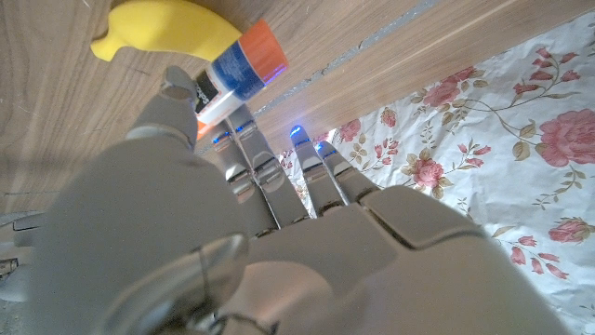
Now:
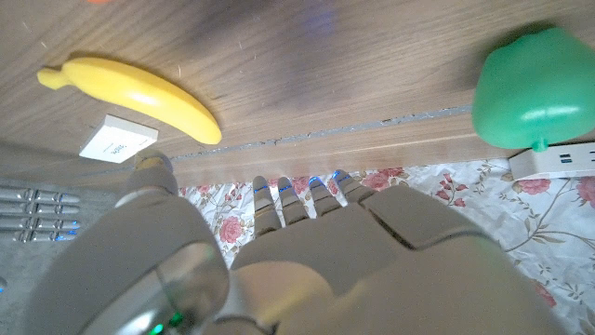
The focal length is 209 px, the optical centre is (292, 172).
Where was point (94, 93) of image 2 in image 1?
[143, 41]
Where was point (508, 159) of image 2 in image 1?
out of view
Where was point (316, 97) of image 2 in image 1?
out of view
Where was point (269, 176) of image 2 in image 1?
[313, 132]
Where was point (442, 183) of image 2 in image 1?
[536, 63]
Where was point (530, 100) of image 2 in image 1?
out of view
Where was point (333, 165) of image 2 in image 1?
[382, 92]
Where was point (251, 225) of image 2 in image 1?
[309, 188]
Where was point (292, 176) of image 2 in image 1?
[338, 124]
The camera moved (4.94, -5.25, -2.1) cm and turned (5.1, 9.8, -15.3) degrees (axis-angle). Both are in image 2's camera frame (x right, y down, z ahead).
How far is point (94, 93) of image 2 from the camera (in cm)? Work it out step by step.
In image 1: (143, 41)
Lens distortion: small, but non-square pixels can throw off triangulation
Depth ~ 17.8 cm
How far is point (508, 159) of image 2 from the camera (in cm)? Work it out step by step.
In image 1: out of view, so can't triangulate
Depth ~ 43.0 cm
